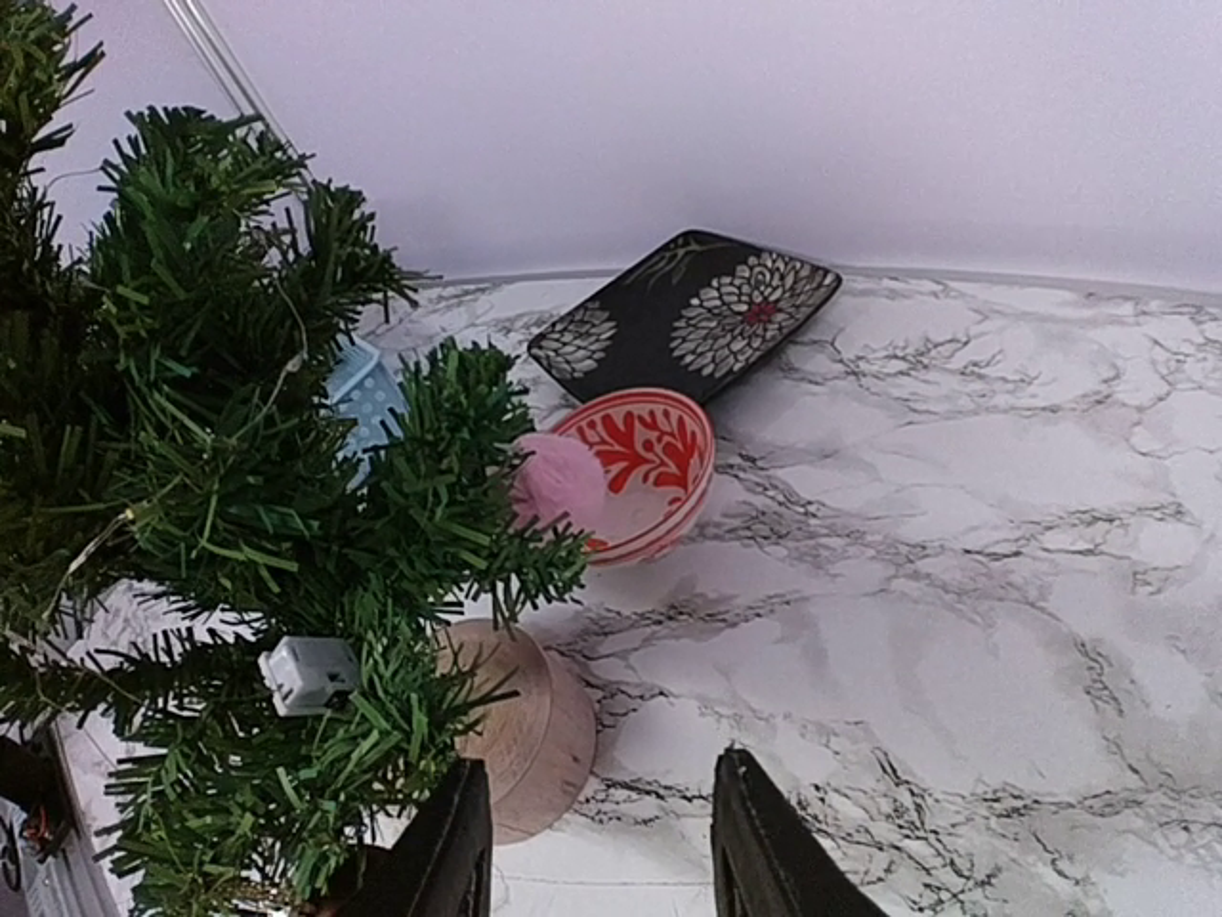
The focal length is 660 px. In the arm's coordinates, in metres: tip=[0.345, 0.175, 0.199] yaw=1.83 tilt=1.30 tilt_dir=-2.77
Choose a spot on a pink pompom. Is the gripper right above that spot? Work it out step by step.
Pink pompom: at (562, 482)
Going straight down, the gripper lands at: (782, 908)
Offset right in the picture: about -0.049 m
Offset up in the picture: about 0.163 m
Picture right, in the arm's axes = (cos(yaw), sin(yaw)) = (cos(1.83), sin(1.83)) = (-0.256, 0.967)
Picture up, in the arm's axes = (-sin(yaw), cos(yaw)) = (-0.967, -0.256)
Move = offset right * picture right + offset up * picture up = -0.049 * (-0.256, 0.967) + 0.163 * (-0.967, -0.256) = (-0.145, -0.089) m
New position = tip + move = (0.345, 0.175) + (-0.145, -0.089) = (0.200, 0.086) m
Distance to move = sqrt((-0.145)^2 + (-0.089)^2) = 0.170 m
Lined up (within 0.02 m)? 0.170 >= 0.02, so no
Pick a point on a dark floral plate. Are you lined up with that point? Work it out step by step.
Dark floral plate: at (711, 304)
Going straight down, the gripper lands at: (782, 908)
Offset right in the picture: about 0.028 m, ignoring height (the point only appears left of the landing spot because of the viewpoint)
Offset up in the picture: about 0.413 m
Picture right, in the arm's axes = (cos(yaw), sin(yaw)) = (cos(1.83), sin(1.83)) = (-0.256, 0.967)
Picture up, in the arm's axes = (-sin(yaw), cos(yaw)) = (-0.967, -0.256)
Move = offset right * picture right + offset up * picture up = 0.028 * (-0.256, 0.967) + 0.413 * (-0.967, -0.256) = (-0.407, -0.079) m
New position = tip + move = (0.345, 0.175) + (-0.407, -0.079) = (-0.062, 0.096) m
Distance to move = sqrt((-0.407)^2 + (-0.079)^2) = 0.415 m
Lined up (within 0.02 m)? 0.415 >= 0.02, so no
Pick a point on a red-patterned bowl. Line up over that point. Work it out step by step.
Red-patterned bowl: at (652, 434)
Going straight down, the gripper lands at: (782, 908)
Offset right in the picture: about -0.026 m
Offset up in the picture: about 0.260 m
Picture right, in the arm's axes = (cos(yaw), sin(yaw)) = (cos(1.83), sin(1.83)) = (-0.256, 0.967)
Picture up, in the arm's axes = (-sin(yaw), cos(yaw)) = (-0.967, -0.256)
Move = offset right * picture right + offset up * picture up = -0.026 * (-0.256, 0.967) + 0.260 * (-0.967, -0.256) = (-0.245, -0.092) m
New position = tip + move = (0.345, 0.175) + (-0.245, -0.092) = (0.100, 0.083) m
Distance to move = sqrt((-0.245)^2 + (-0.092)^2) = 0.262 m
Lined up already (within 0.02 m)? 0.262 >= 0.02, so no
